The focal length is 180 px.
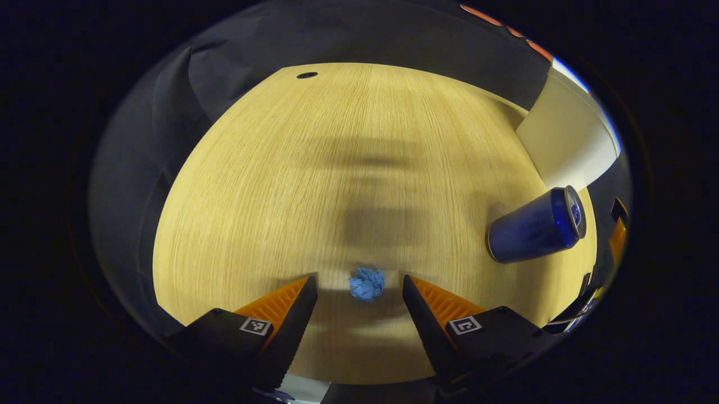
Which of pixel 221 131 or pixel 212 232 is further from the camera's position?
pixel 221 131

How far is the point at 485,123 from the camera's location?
0.30 m

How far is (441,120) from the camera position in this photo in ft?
0.91

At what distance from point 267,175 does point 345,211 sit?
0.387 feet

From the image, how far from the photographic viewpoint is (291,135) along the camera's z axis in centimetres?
24.1

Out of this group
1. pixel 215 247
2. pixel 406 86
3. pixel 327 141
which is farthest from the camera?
pixel 406 86

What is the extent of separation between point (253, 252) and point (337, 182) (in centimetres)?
13.5

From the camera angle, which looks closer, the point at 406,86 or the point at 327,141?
the point at 327,141

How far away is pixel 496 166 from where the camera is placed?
23.7cm

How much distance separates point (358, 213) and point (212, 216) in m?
0.20

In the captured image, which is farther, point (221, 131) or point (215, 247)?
point (221, 131)

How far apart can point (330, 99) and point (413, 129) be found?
0.18 m

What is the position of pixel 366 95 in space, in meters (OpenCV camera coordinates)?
(0.013, -0.256, 0.299)

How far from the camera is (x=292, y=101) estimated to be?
0.939 ft

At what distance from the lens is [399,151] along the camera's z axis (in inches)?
9.15

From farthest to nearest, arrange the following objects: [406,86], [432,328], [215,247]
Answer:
1. [406,86]
2. [215,247]
3. [432,328]

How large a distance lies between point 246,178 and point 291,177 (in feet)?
0.23

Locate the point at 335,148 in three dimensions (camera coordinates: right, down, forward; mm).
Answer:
(-33, -89, 230)

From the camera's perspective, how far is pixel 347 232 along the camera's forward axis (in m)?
0.18

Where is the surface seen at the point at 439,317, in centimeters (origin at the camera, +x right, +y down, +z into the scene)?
(4.9, 7.8, 8.3)

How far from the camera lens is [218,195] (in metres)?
0.20

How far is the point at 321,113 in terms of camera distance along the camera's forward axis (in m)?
0.27

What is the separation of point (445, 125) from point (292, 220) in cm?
30.8
